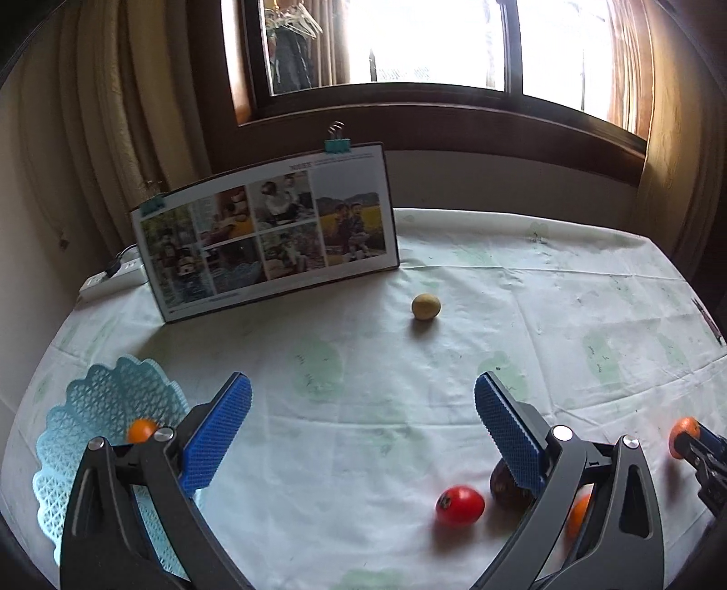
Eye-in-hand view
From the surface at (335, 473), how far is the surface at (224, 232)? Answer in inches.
9.7 in.
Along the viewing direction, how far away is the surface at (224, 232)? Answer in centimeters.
26.2 cm.
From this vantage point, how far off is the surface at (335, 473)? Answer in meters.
0.159 m.
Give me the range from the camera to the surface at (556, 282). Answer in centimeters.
27.9 cm.
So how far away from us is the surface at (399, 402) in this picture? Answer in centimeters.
19.7 cm.
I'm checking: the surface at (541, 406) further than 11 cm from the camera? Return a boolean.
True
